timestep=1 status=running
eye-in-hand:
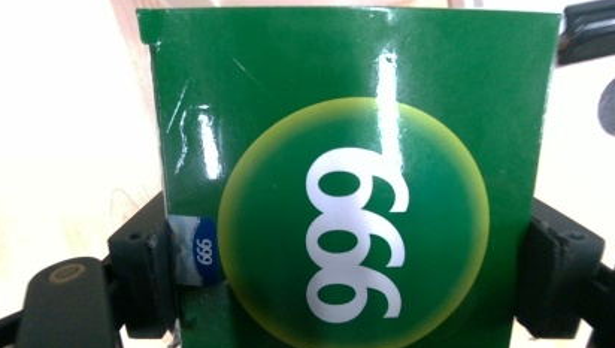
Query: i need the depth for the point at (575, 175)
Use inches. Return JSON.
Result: {"result_in": 10.1}
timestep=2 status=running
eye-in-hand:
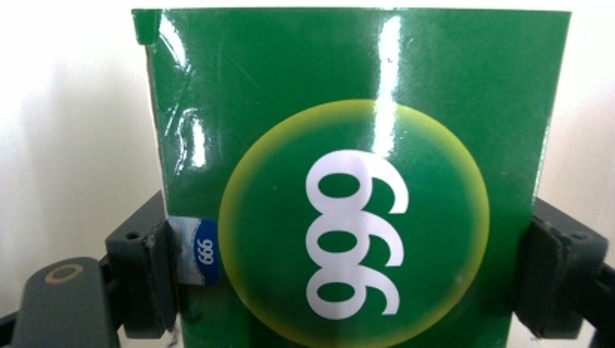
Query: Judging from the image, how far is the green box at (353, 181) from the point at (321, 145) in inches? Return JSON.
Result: {"result_in": 0.4}
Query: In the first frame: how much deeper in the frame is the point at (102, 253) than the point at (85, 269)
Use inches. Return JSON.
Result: {"result_in": 6.7}
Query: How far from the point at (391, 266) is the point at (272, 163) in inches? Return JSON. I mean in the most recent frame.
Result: {"result_in": 1.3}
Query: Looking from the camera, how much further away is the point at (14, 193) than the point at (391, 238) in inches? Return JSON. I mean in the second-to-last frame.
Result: {"result_in": 6.0}
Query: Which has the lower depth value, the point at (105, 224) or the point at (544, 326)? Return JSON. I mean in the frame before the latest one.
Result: {"result": "point at (544, 326)"}
